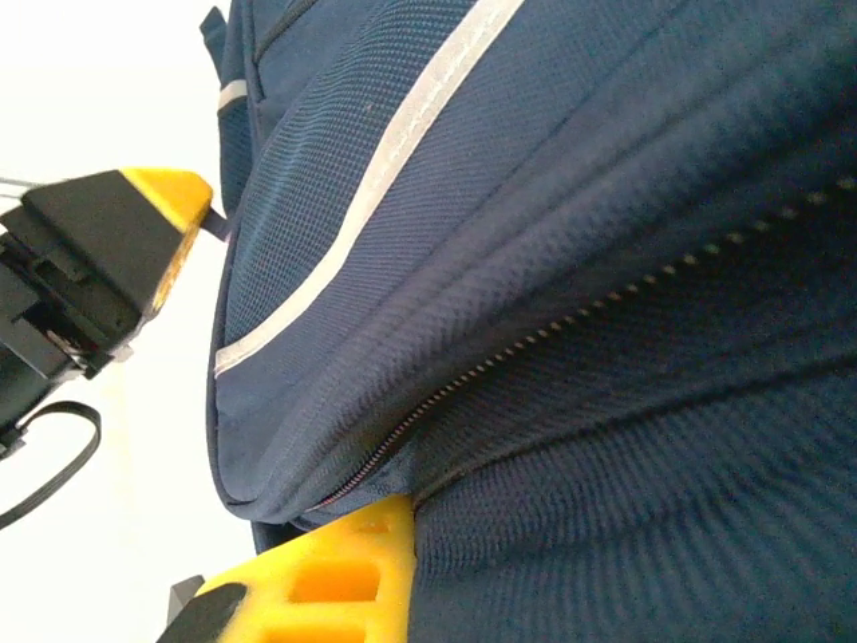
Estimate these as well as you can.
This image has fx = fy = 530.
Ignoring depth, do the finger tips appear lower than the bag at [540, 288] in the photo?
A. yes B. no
A
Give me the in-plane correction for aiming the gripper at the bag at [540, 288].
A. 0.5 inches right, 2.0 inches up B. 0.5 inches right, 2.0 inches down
A
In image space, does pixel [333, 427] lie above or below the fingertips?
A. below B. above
B
